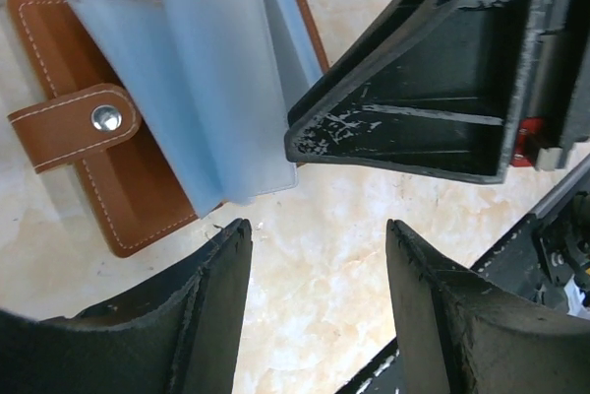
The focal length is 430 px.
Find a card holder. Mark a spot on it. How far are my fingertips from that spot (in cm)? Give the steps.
Where the fingertips would meet: pixel (317, 230), depth ≈ 14.9 cm
Card holder: pixel (141, 205), depth ≈ 17.3 cm
Ahead = object depth − fingertip depth = 17.3 − 14.9 = 2.4 cm
Right of the fingertips ≈ -7.2 cm
Down from the fingertips ≈ -0.7 cm
Total distance = √(ahead² + right² + down²) = √(2.4² + (-7.2)² + (-0.7)²) = 7.6 cm
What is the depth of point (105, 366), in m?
0.050
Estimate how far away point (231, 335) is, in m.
0.116
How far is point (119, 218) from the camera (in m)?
0.167
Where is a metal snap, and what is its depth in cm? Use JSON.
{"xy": [106, 118], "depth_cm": 14.7}
